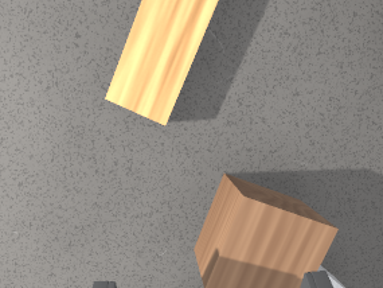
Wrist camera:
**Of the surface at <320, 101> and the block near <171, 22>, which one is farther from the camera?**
The surface at <320, 101>.

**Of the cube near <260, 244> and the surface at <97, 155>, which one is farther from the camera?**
The surface at <97, 155>.

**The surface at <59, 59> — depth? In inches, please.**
7.1 in.

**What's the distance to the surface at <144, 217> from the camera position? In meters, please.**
0.193 m.

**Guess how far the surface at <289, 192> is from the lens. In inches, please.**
7.8 in.

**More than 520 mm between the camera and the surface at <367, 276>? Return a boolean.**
False

